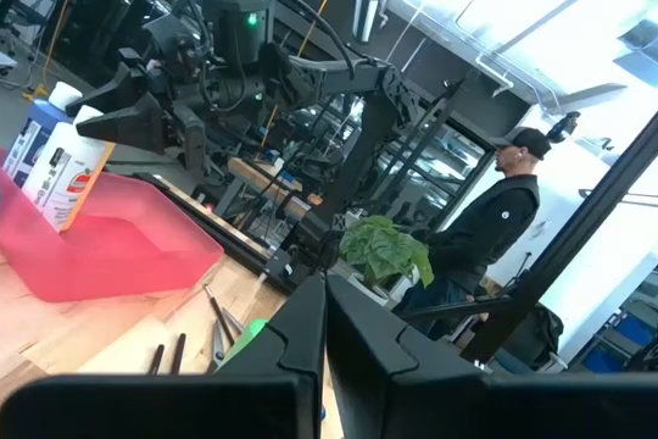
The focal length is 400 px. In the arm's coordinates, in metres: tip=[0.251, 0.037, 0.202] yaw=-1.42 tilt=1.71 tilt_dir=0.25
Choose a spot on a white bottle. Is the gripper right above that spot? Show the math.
White bottle: pixel (74, 154)
Spot straight below the gripper: below the picture
Gap right in the picture ≈ -0.203 m
Gap up in the picture ≈ 0.273 m
Picture right, in the arm's axes = (cos(yaw), sin(yaw)) = (cos(-1.42), sin(-1.42)) = (0.150, -0.989)
Picture up, in the arm's axes = (-sin(yaw), cos(yaw)) = (0.989, 0.150)
Move = gap right × picture right + gap up × picture up = -0.203 × (0.150, -0.989) + 0.273 × (0.989, 0.150) = (0.240, 0.242) m
New position = tip + move = (0.251, 0.037) + (0.240, 0.242) = (0.491, 0.279) m
Length of the move = √(0.240² + 0.242²) = 0.341 m
Lined up (within 0.02 m)? 0.341 ≥ 0.02, so no
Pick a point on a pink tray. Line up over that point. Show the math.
Pink tray: pixel (145, 261)
Spot straight below the gripper: below the picture
Gap right in the picture ≈ -0.101 m
Gap up in the picture ≈ 0.314 m
Picture right, in the arm's axes = (cos(yaw), sin(yaw)) = (cos(-1.42), sin(-1.42)) = (0.150, -0.989)
Picture up, in the arm's axes = (-sin(yaw), cos(yaw)) = (0.989, 0.150)
Move = gap right × picture right + gap up × picture up = -0.101 × (0.150, -0.989) + 0.314 × (0.989, 0.150) = (0.295, 0.147) m
New position = tip + move = (0.251, 0.037) + (0.295, 0.147) = (0.546, 0.184) m
Length of the move = √(0.295² + 0.147²) = 0.330 m
Already lined up (within 0.02 m)? 0.330 ≥ 0.02, so no
